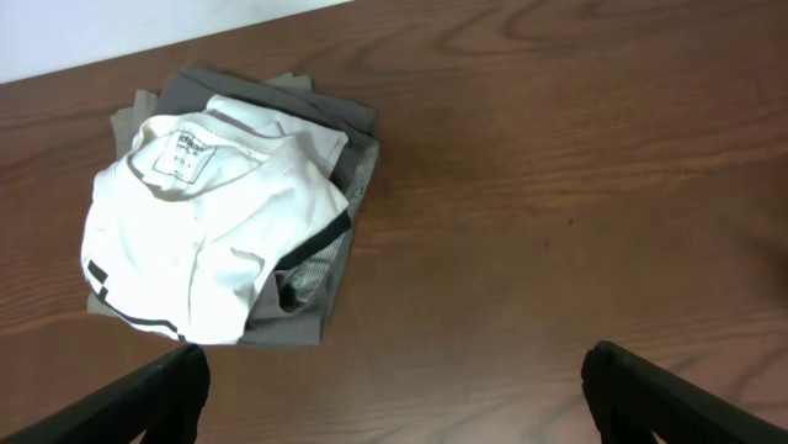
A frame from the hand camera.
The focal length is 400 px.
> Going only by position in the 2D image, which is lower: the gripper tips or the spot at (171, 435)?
the spot at (171, 435)
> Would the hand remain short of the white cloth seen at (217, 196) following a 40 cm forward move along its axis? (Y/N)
N
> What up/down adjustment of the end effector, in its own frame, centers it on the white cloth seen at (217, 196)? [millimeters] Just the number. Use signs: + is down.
51
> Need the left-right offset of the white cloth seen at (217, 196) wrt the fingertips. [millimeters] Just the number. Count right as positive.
-145
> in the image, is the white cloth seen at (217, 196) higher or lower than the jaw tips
higher
